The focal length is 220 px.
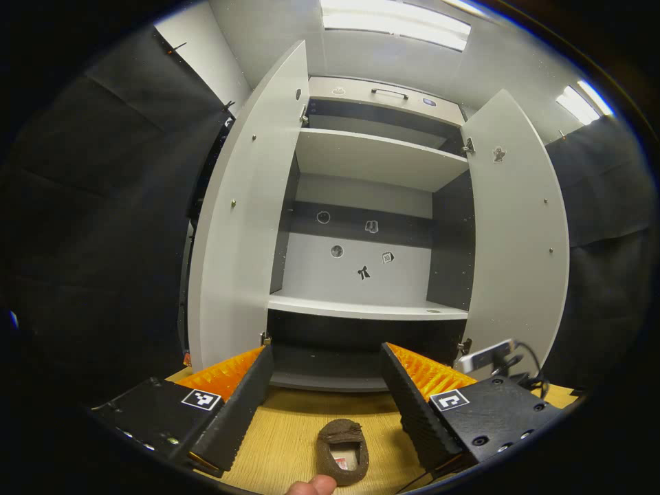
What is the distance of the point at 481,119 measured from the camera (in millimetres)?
351

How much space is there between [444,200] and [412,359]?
609 millimetres

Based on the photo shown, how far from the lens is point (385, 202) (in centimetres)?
66.5

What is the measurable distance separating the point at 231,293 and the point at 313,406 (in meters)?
0.38

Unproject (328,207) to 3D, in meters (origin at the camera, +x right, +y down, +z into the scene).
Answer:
(-0.005, -0.140, 0.664)

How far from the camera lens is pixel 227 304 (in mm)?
211

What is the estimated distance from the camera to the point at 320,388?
361 mm

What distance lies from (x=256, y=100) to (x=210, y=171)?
2.681 feet

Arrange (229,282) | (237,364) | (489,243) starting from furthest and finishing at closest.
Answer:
1. (489,243)
2. (229,282)
3. (237,364)

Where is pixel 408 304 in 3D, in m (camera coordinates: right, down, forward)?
(0.244, 0.198, 0.630)

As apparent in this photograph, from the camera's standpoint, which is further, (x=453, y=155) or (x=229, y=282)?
(x=453, y=155)

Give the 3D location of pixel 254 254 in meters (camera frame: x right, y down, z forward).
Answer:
(-0.105, 0.010, 0.291)

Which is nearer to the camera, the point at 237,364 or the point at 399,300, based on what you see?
the point at 237,364

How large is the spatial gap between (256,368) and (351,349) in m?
0.55

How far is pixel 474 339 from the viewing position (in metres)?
0.34

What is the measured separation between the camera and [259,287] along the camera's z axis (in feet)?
1.09

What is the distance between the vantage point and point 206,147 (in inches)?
29.61

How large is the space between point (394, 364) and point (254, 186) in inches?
9.95

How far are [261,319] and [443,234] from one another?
21.30 inches

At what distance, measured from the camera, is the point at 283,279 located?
0.64m

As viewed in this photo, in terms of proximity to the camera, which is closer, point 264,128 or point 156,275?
point 264,128

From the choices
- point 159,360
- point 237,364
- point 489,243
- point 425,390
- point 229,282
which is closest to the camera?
point 425,390

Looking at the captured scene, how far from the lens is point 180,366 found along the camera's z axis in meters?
0.63
